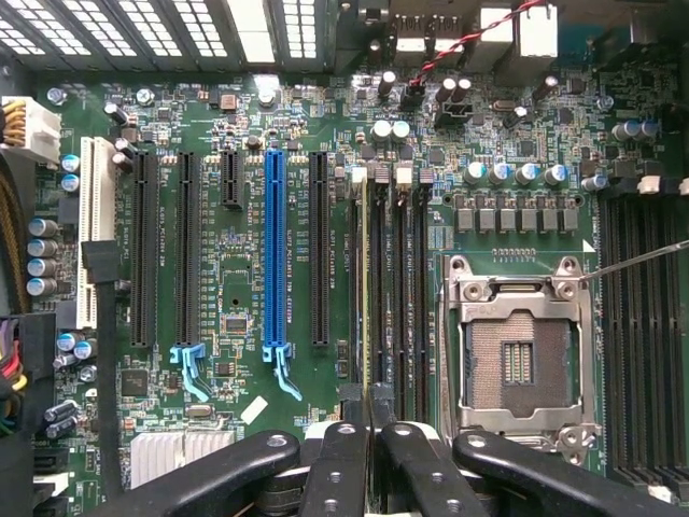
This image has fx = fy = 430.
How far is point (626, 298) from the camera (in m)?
0.21
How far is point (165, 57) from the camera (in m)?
0.20
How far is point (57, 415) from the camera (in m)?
0.19
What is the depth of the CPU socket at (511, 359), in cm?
21.7
